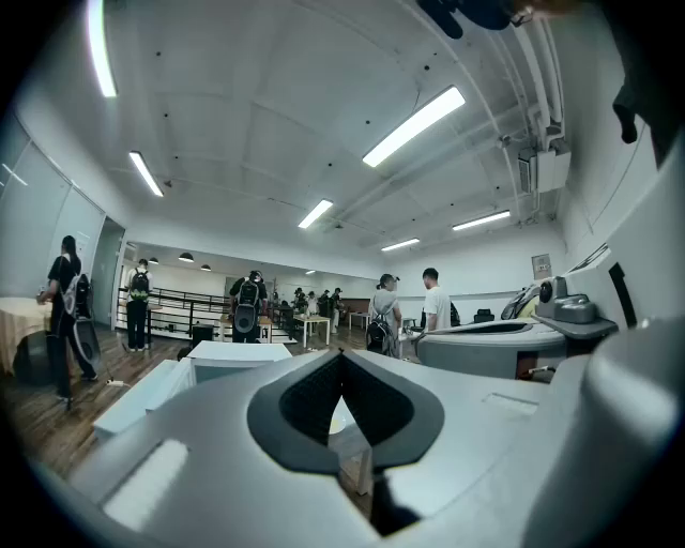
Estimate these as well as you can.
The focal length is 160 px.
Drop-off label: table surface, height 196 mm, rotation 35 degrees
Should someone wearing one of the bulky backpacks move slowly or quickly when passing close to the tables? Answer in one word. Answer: Slowly
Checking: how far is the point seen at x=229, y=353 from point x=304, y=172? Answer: 3.26 metres or so.
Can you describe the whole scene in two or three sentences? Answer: A fisheye view shows a large room with a wooden floor, pale walls and long ceiling lights. Several people stand around the room, some wearing bulky backpacks, near tables and shelving. Dark gripper jaws and smooth grey equipment fill the foreground.
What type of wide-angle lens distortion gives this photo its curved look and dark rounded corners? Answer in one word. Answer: Fisheye
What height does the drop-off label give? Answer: The label gives a height of 196 mm.
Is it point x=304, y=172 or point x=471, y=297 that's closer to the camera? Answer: The nearer one is point x=304, y=172.
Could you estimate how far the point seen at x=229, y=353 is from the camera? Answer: It's roughly 0.57 metres from the lens.
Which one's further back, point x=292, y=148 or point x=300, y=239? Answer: Point x=300, y=239 is more distant.
